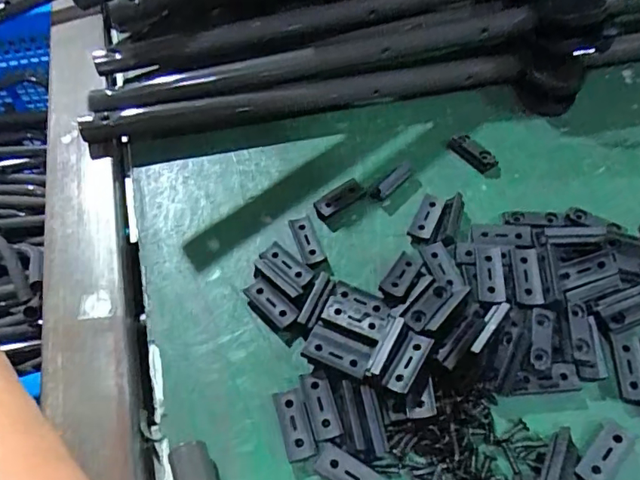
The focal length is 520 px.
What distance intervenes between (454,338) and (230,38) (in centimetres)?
28.7

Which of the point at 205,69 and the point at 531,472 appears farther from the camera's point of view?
the point at 205,69

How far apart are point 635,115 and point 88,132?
0.40 meters

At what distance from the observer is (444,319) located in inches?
11.05

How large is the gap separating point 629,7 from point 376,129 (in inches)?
8.32

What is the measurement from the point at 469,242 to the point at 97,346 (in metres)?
0.22

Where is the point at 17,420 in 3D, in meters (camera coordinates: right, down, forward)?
(-0.135, 0.081, 0.231)

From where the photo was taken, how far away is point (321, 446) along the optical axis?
258 millimetres

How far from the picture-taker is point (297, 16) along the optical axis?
402 mm

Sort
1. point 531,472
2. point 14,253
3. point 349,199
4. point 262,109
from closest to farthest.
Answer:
point 531,472
point 349,199
point 262,109
point 14,253

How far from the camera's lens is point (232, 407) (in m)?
0.28

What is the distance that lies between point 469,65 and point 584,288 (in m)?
0.20

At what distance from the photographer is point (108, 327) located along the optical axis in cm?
28.9

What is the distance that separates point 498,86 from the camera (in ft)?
1.34

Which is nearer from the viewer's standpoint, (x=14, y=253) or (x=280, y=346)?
(x=280, y=346)

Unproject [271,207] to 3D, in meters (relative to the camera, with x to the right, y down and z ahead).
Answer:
(-0.033, -0.022, 0.348)

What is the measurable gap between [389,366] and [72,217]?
22.3 cm

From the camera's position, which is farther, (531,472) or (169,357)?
(169,357)

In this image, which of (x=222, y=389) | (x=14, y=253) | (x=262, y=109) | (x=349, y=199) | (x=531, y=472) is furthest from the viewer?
(x=14, y=253)

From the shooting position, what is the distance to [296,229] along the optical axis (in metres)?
0.33

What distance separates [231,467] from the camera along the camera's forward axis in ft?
0.85

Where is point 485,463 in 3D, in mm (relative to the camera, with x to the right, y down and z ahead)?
(81, 109, 258)

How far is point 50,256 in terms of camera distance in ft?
1.04
